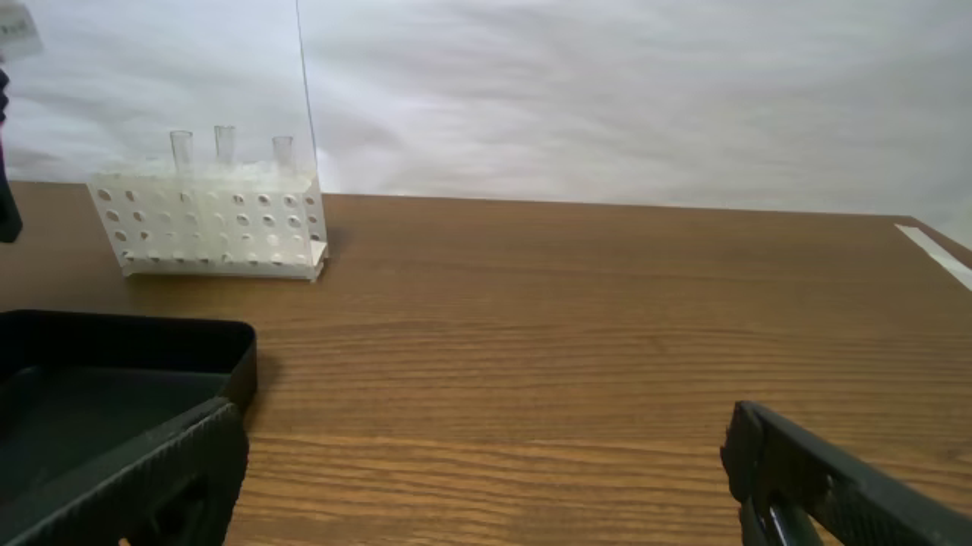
The straight-line distance between the gripper tips and the rack at (x=213, y=228) is 15.6 inches.
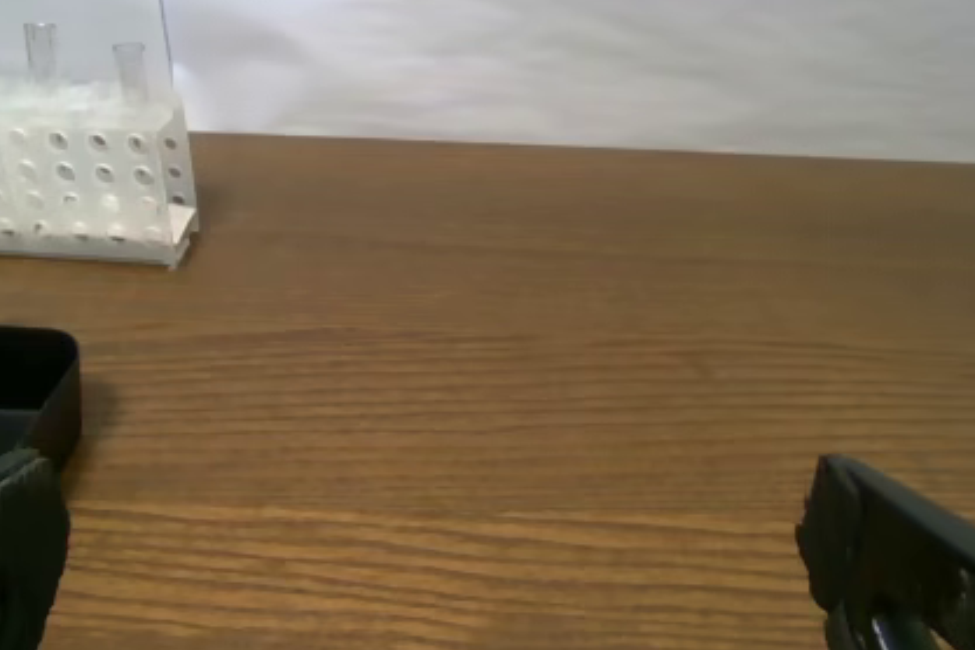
The straight-line distance between the gripper tips and the rack at (x=15, y=176) is 15.6 inches.
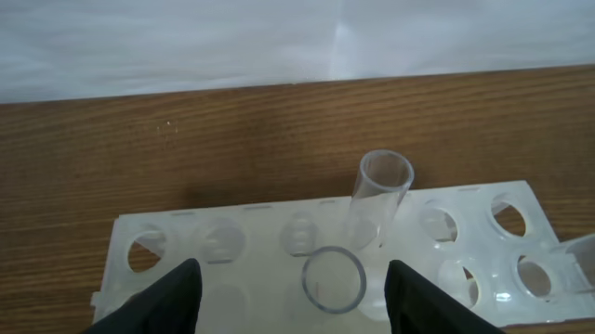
The straight-line distance between the gripper tips and the rack at (x=261, y=270) is 0.8 inches.
